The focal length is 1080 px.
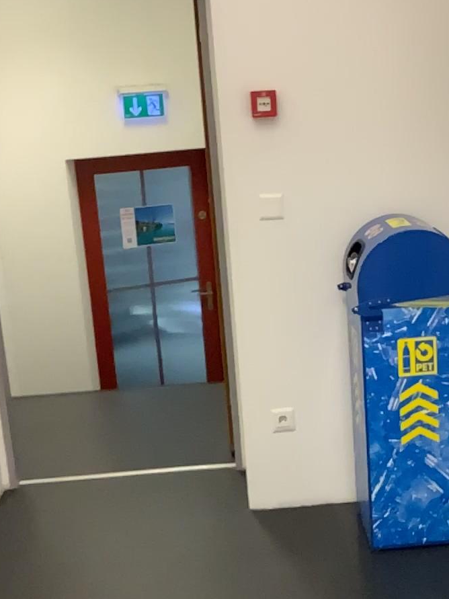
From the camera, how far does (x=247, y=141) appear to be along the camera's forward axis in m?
3.74

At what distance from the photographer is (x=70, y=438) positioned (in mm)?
4941

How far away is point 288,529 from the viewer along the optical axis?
383cm

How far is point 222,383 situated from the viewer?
402cm

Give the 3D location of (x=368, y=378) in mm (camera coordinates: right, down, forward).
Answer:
(466, 254, 3470)

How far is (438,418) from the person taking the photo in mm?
3437

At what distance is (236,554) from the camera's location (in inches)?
144

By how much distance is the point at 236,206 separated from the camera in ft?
12.4

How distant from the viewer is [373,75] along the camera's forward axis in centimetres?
369

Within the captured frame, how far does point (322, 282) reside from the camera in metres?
3.85
